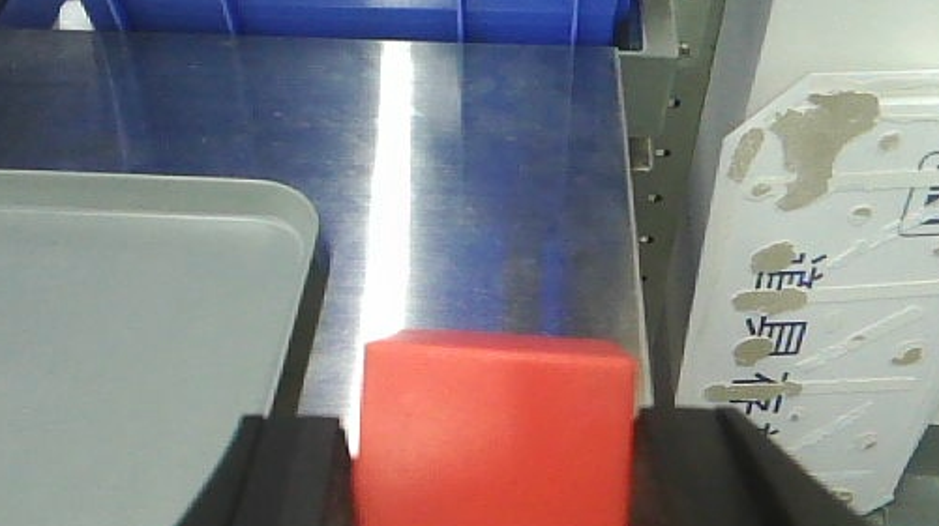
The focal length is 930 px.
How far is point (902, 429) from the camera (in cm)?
110.8
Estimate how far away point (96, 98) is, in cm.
50.4
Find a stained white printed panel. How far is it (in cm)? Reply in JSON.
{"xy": [864, 292], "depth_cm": 95.2}
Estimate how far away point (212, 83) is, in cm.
51.5
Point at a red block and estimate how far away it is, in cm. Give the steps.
Pixel: (491, 442)
Endpoints: (352, 476), (629, 494)
Span in the image = √((629 − 352)² + (494 − 476)²) = 278 px
Real span ≈ 3.2 cm
Depth = focal length × real span ÷ span in the image = 930 × 3.2 ÷ 278 = 10.7 cm
